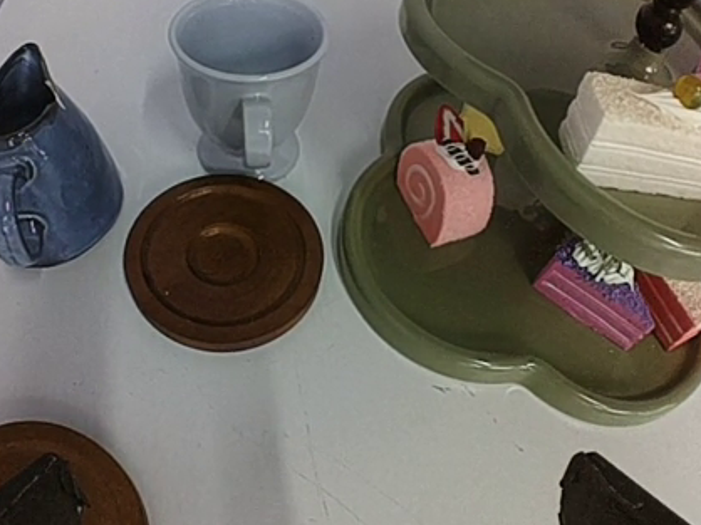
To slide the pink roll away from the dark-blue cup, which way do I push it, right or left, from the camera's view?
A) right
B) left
A)
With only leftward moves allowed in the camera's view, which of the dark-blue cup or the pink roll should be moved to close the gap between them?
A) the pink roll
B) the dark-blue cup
A)
